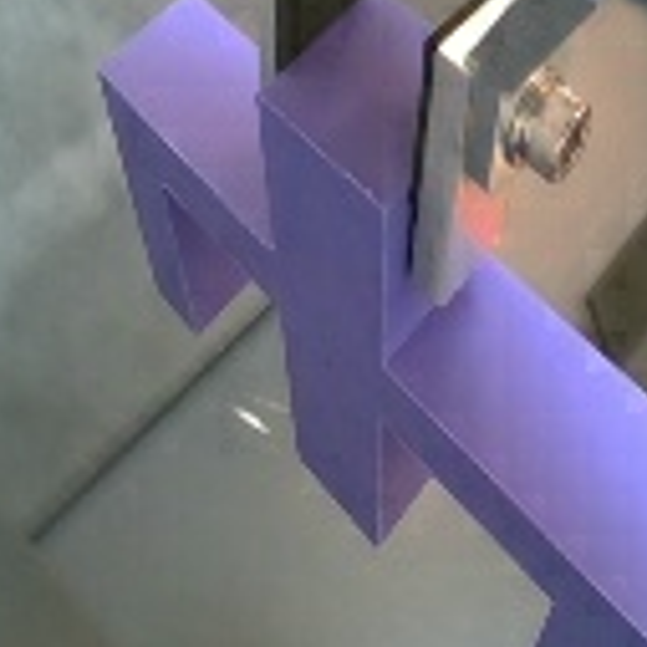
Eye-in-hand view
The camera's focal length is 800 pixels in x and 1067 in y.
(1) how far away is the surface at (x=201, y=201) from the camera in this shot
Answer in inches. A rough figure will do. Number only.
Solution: 8
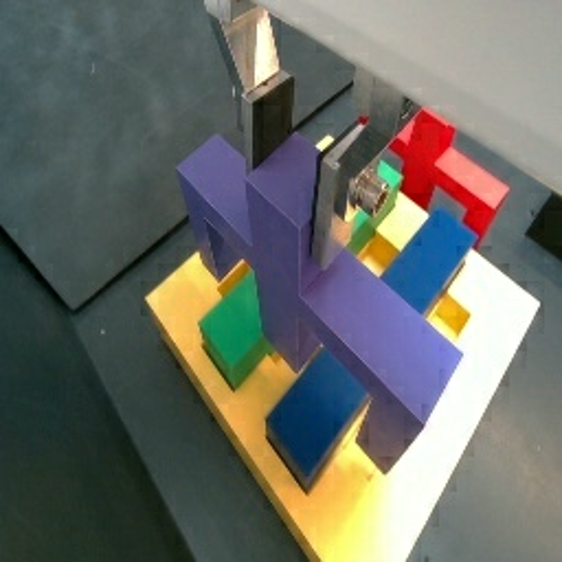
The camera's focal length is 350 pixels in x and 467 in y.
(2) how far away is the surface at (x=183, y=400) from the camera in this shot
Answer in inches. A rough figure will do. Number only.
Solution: 12
